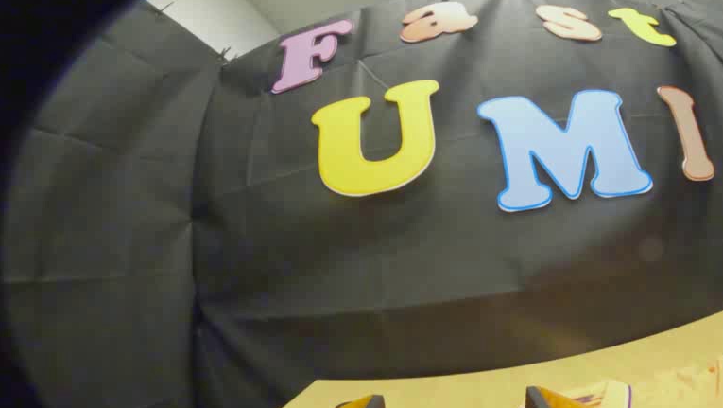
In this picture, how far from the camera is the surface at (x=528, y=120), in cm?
approximately 69.5 centimetres
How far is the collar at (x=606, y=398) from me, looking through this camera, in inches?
approximately 9.7 inches
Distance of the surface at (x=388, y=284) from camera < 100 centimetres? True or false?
true
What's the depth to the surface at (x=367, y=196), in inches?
approximately 31.6 inches
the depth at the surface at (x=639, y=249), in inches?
approximately 19.5 inches
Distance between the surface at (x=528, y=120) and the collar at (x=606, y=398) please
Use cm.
approximately 74.9 centimetres
